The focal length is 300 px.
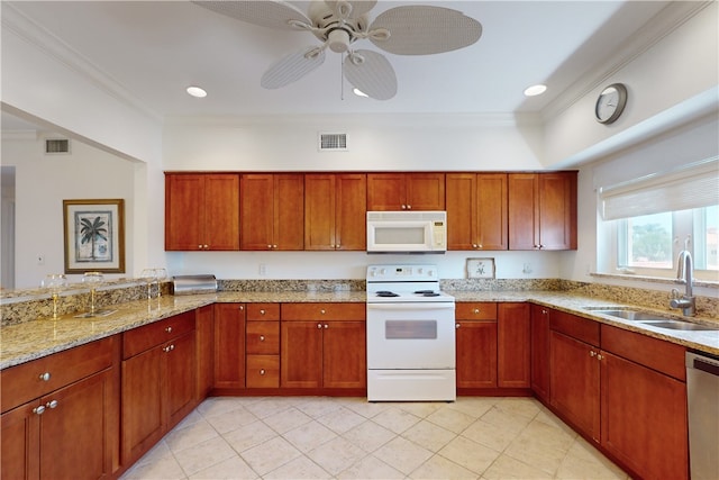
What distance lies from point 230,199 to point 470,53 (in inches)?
97.5

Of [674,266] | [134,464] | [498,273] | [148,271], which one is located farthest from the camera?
[498,273]

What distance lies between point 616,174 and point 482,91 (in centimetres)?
139

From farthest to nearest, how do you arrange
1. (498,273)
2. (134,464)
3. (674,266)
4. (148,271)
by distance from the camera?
(498,273) > (148,271) > (674,266) > (134,464)

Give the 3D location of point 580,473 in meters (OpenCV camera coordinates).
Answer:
(1.34, 1.41, 1.81)

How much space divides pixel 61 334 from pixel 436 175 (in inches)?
119

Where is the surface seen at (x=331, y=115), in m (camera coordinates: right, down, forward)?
(-0.28, -1.26, 3.01)

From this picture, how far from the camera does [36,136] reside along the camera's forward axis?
3.45 metres

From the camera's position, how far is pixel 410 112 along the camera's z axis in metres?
2.97

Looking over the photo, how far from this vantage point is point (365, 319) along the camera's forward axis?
8.92ft

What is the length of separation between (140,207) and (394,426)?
2.98m

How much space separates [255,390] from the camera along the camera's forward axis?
108 inches

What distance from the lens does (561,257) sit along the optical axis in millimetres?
3314

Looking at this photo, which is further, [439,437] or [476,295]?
[476,295]

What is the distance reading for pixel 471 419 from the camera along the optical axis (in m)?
2.37

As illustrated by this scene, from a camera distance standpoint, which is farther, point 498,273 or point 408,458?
point 498,273

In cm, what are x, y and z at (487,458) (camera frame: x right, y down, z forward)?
(83, 141, 193)

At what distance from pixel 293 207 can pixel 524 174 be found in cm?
241

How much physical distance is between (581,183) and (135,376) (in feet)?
13.4

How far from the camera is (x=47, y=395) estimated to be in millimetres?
1329

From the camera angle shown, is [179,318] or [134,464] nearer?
[134,464]

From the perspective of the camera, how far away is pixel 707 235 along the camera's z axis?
2.03m

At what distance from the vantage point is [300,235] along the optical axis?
3066 mm
